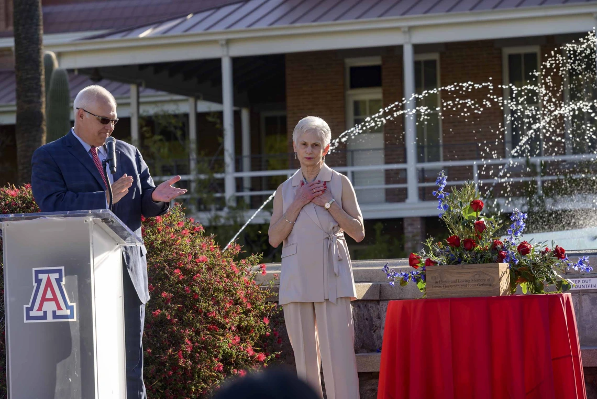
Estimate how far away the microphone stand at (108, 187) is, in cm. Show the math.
Edges: (102, 161), (111, 210)
Actual size ≈ 23.7 cm
Size in the image = sqrt((111 - 102)^2 + (210 - 161)^2) = 50 px
Focal length ≈ 1490 px
Depth = focal length * actual size / size in the image = 1490 * 23.7 / 50 = 706.3 cm
